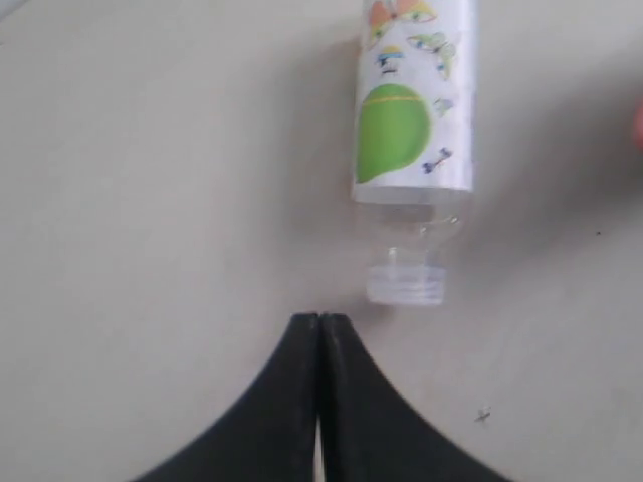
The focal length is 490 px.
**Question:** Of the two, the point at (470, 290) and the point at (302, 447), which one is farther back? Reply in plain English.
**Answer:** The point at (470, 290) is deeper.

**Question:** I'd like to know the distance between the point at (544, 441) and the point at (470, 290). (Unit: mm) Reply in plain English.
**Answer:** approx 92 millimetres

**Question:** Please report the distance between the lens and the point at (388, 220). (Unit: mm) Reply in plain English.
**Answer:** I'd estimate 308 millimetres.

**Question:** Find the distance between the point at (529, 260) and the camera. (Unit: mm) Reply in plain English.
**Answer:** Maybe 299 millimetres.

**Question:** The point at (544, 441) is how far from the camera in mm? Reply in plain English.
**Answer:** About 285 millimetres from the camera.

**Question:** What's the depth to the point at (617, 416) in mm? Reply in plain English.
**Answer:** I'd say 285 millimetres.

